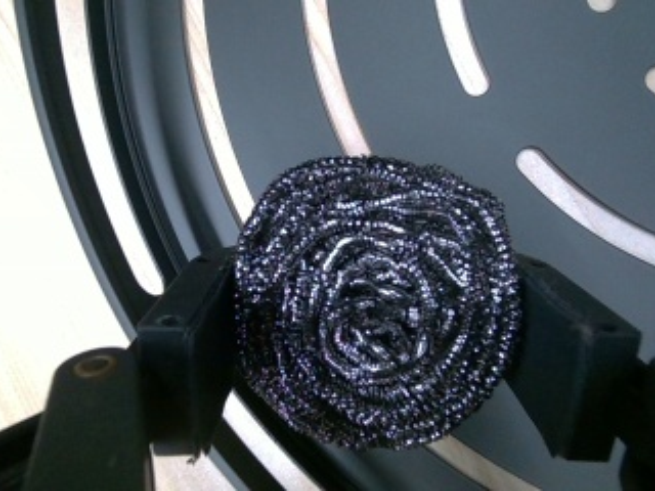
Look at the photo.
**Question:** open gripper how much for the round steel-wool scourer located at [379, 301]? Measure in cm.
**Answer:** I'd say 4.5 cm.

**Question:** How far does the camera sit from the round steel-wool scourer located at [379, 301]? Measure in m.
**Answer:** The camera is 0.066 m from the round steel-wool scourer located at [379, 301].

